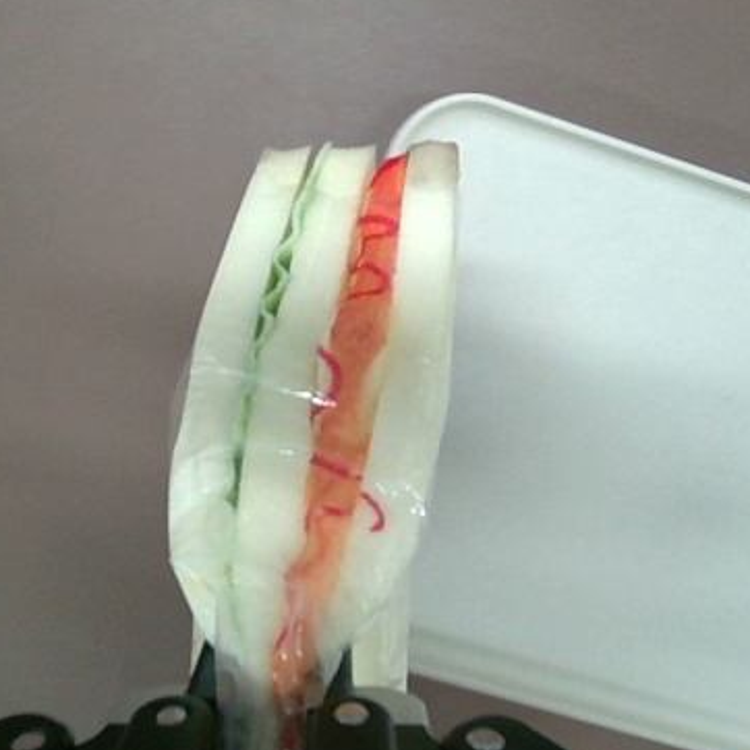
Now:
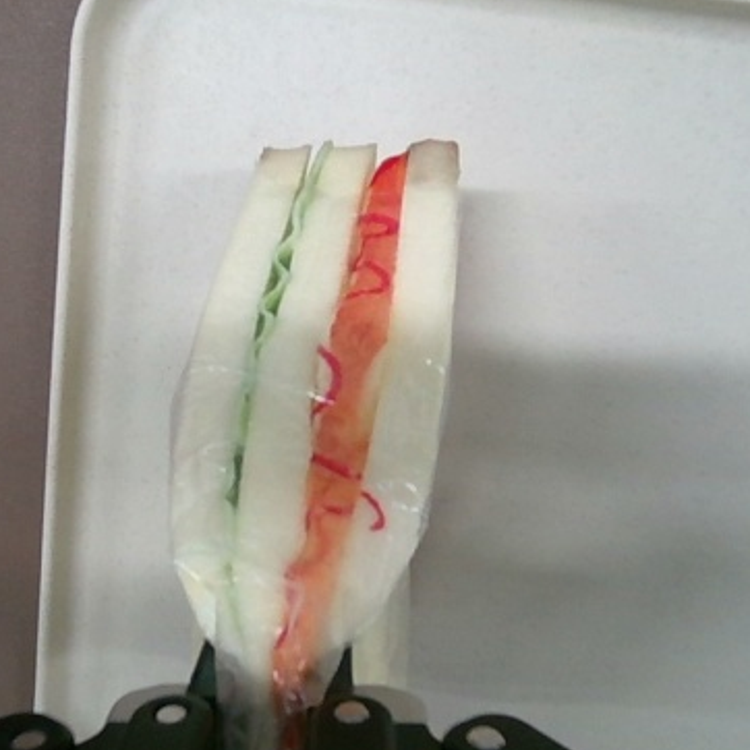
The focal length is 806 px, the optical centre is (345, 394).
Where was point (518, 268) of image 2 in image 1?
[625, 329]
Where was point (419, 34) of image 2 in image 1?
[596, 178]
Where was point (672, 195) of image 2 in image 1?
[725, 301]
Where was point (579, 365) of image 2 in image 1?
[648, 393]
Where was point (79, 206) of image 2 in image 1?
hidden
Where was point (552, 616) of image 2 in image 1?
[599, 544]
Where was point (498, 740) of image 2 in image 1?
on the gripper
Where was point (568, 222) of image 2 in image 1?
[661, 306]
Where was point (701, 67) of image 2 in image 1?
out of view
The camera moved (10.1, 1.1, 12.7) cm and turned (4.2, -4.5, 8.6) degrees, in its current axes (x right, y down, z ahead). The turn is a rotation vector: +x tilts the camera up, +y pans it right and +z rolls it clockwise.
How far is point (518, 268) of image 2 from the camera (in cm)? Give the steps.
Match in image 1: (625, 329)
Lens distortion: small
Corrected for the turn = (625, 329) rotated by (-4.2, 4.5, -8.6) degrees = (687, 340)
Parallax in x = 687 - 518 = 169 px
Pixels from centre = 687 - 345 = 342 px
Depth = (focal length * move right - pixels from centre * move ahead) / parallax = (806 * 10.1 - 342 * 12.7) / 169 = (8140.6 - 4343.4) / 169 = 3797.2 / 169 = 22.5 cm
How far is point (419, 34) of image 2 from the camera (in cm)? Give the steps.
Match in image 1: (596, 178)
Lens distortion: small
Corrected for the turn = (596, 178) rotated by (-4.2, 4.5, -8.6) degrees = (630, 195)
Parallax in x = 630 - 419 = 211 px
Pixels from centre = 630 - 345 = 285 px
Depth = (focal length * move right - pixels from centre * move ahead) / parallax = (806 * 10.1 - 285 * 12.7) / 211 = (8140.6 - 3619.5) / 211 = 4521.1 / 211 = 21.4 cm
